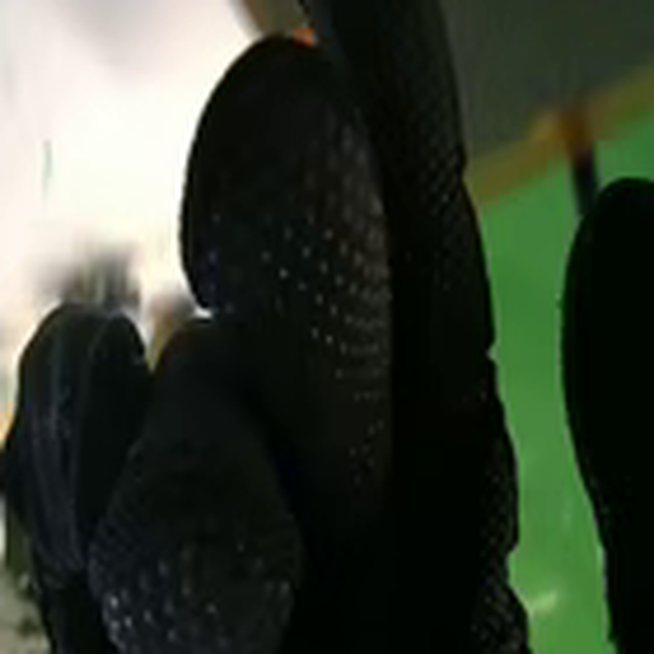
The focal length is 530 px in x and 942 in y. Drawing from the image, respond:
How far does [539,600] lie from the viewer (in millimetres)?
1254

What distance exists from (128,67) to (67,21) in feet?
0.07

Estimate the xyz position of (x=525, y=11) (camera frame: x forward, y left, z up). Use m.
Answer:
(0.234, -0.085, 0.076)

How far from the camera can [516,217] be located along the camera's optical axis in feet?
4.22

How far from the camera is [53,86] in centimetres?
13.9

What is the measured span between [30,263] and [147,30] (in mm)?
108

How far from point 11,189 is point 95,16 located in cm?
6.3

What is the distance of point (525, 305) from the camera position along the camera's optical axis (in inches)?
50.36

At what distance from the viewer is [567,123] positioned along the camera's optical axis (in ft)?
1.30

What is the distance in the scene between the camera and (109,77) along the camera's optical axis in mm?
146

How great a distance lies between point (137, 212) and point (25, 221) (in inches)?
1.71

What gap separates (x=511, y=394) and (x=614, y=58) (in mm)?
1017

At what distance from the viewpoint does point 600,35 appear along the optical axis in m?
0.28

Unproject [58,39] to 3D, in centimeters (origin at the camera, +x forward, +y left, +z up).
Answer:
(12.8, 6.7, 4.0)

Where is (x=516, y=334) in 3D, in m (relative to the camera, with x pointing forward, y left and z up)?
(1.281, -0.447, -0.011)

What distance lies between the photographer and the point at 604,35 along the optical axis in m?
0.28

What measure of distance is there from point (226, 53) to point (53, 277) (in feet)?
0.39

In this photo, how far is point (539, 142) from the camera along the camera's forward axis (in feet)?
1.32
